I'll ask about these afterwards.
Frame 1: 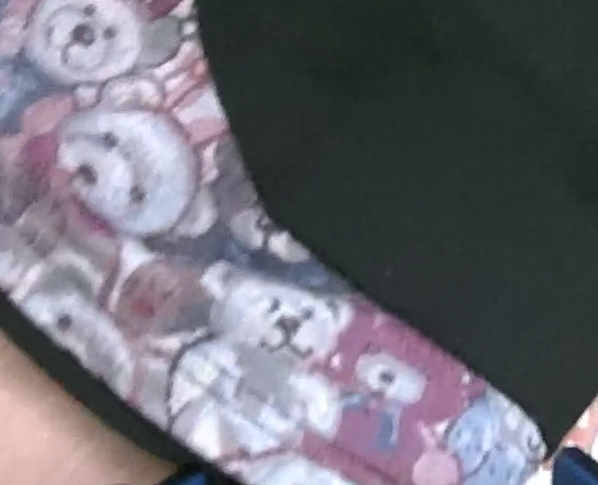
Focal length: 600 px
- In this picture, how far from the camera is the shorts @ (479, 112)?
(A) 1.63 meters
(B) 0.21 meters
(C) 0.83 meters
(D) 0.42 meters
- B
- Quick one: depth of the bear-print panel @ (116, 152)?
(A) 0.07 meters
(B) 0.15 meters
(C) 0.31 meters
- B
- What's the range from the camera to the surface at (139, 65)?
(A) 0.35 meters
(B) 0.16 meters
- B
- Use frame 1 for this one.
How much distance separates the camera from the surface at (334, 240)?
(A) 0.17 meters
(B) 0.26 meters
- A
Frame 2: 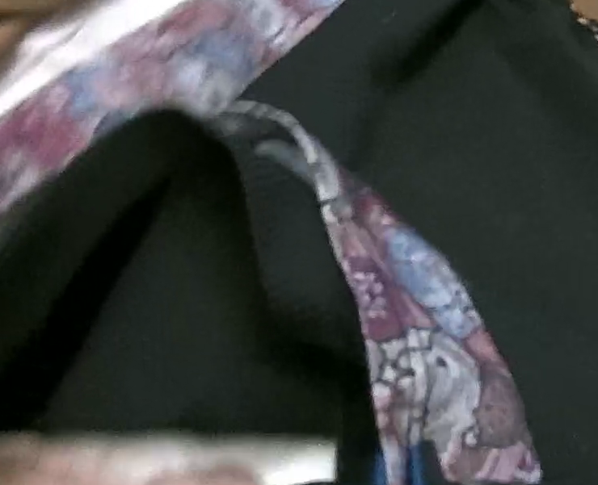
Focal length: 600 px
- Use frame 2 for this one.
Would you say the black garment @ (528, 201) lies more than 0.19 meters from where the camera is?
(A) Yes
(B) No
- A
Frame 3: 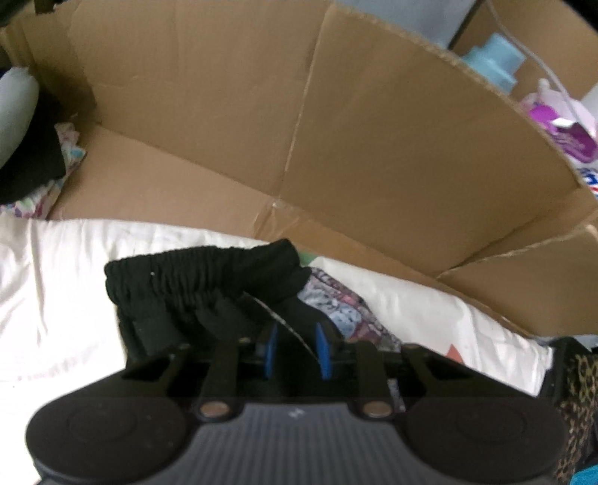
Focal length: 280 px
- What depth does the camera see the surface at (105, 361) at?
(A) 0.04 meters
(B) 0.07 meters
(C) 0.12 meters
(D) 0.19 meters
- D
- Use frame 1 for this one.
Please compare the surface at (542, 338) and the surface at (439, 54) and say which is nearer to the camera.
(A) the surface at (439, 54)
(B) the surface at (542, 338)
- B
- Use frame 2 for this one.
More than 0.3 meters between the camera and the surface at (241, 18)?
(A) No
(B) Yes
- A
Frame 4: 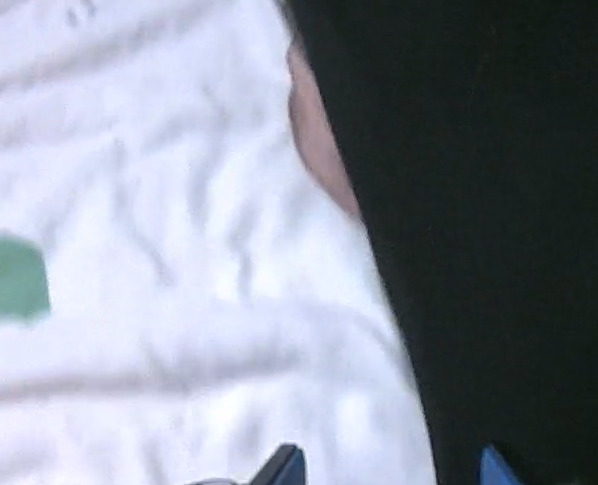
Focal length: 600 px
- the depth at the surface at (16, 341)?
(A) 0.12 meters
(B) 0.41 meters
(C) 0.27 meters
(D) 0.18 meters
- C
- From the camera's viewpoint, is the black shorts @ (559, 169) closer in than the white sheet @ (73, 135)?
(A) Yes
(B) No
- A
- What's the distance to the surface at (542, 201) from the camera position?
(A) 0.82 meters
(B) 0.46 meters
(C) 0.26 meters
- C
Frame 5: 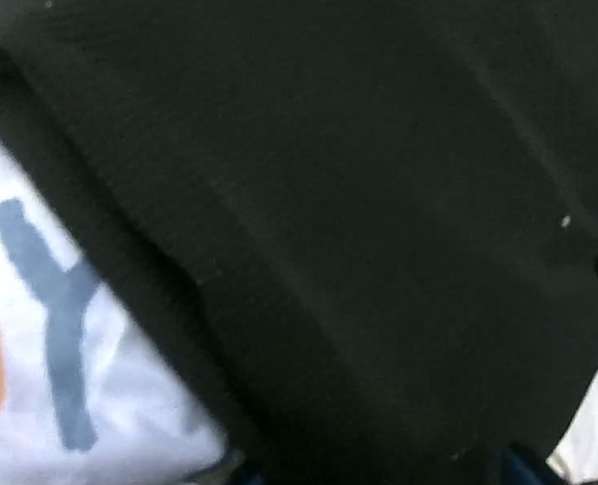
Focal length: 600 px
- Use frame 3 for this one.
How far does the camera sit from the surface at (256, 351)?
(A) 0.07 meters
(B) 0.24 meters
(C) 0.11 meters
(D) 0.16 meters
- C
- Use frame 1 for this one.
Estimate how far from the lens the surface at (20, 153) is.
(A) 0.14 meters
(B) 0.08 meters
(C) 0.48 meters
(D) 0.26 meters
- A
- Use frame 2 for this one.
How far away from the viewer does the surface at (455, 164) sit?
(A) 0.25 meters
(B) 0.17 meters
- A
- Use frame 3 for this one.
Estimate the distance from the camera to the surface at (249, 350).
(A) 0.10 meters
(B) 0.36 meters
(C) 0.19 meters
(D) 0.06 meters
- A
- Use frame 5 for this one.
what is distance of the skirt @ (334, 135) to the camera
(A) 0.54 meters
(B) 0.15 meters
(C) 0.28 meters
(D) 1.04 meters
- B
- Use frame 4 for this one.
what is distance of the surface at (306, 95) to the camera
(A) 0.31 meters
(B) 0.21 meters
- A
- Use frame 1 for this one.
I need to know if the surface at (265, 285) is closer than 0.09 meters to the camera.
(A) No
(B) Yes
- A
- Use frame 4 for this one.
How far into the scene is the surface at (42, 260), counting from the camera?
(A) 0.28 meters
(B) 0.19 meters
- A
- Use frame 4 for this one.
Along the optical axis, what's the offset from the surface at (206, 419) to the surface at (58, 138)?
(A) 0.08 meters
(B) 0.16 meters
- A
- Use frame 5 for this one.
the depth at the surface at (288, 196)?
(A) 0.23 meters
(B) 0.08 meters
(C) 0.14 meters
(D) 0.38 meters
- C
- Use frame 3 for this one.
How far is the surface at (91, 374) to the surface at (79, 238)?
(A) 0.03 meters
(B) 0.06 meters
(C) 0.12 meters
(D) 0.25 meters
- C
